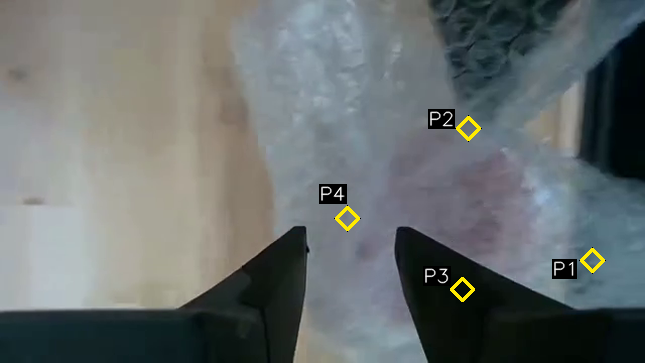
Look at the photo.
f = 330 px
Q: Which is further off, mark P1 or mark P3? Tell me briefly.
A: mark P1
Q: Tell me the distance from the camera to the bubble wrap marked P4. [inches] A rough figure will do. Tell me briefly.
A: Roughly 9 inches from the viewpoint.
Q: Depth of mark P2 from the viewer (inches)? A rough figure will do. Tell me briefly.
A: 9 inches from the camera.
